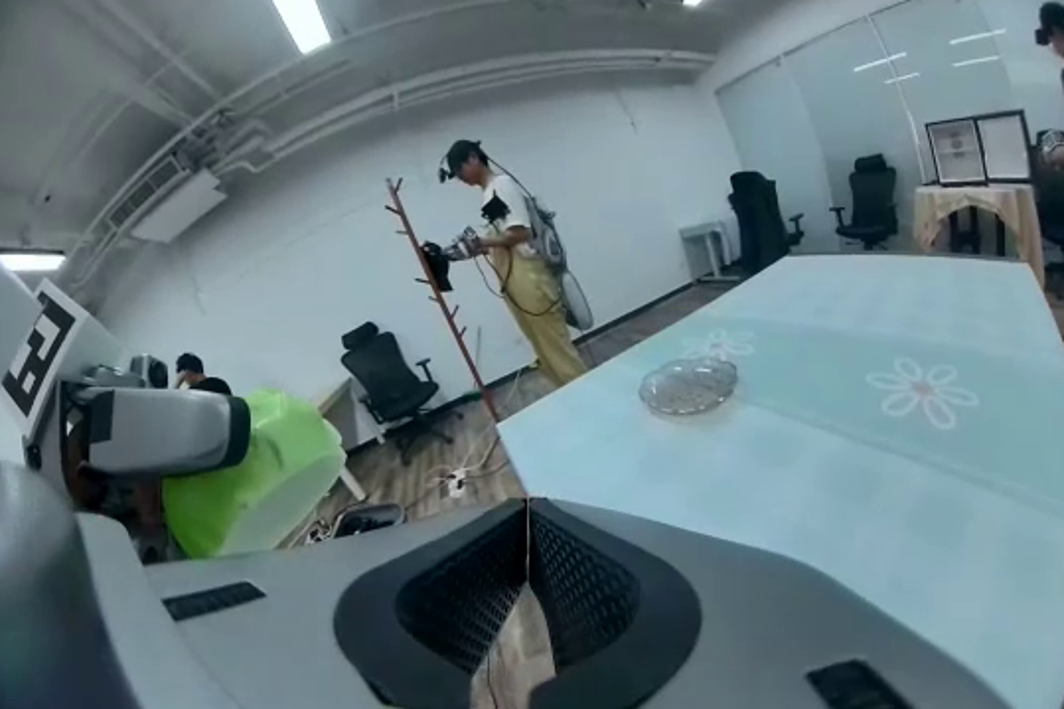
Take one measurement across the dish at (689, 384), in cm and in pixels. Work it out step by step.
Actual size ≈ 16.3 cm
Edges: (639, 391), (738, 381)
Size in pixels = √((738 − 639)² + (391 − 381)²) = 100 px
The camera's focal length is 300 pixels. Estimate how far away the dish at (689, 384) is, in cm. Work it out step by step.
Depth = focal length × actual size ÷ size in pixels = 300 × 16.3 ÷ 100 = 48.9 cm
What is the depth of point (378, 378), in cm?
248.2
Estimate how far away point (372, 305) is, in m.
2.674
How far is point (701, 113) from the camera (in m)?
3.085
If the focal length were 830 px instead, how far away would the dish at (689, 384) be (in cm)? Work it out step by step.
Depth = focal length × actual size ÷ size in pixels = 830 × 16.3 ÷ 100 = 135.3 cm
